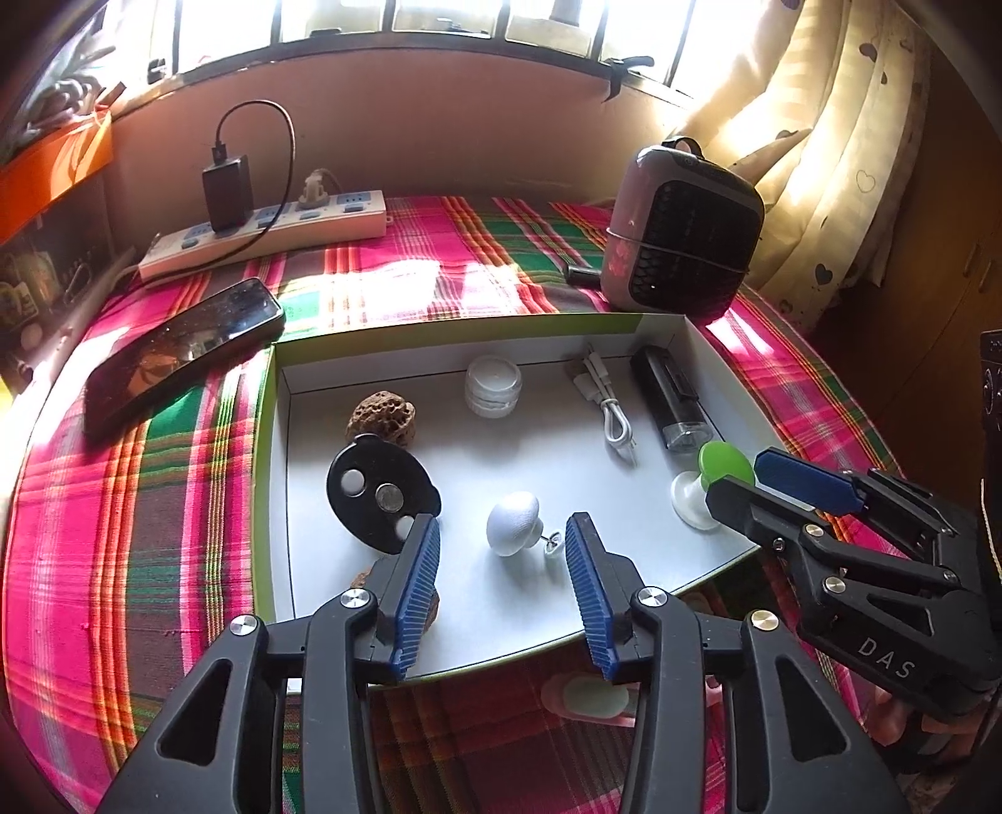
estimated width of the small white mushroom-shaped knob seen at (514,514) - 2 centimeters
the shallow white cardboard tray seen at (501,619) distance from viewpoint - 13 centimeters
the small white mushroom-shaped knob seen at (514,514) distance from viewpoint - 13 centimeters
